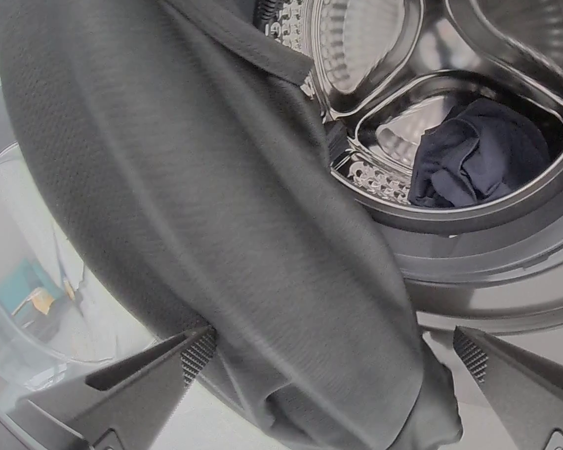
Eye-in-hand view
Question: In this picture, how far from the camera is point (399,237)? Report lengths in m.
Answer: roughly 0.230 meters

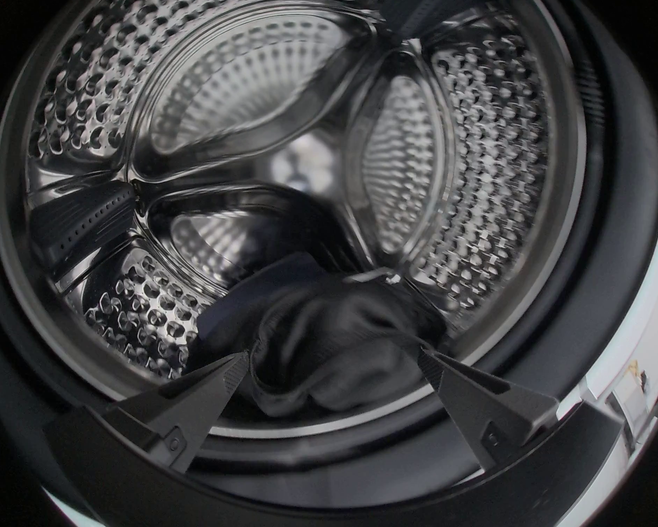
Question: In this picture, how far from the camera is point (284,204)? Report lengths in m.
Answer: roughly 0.221 meters

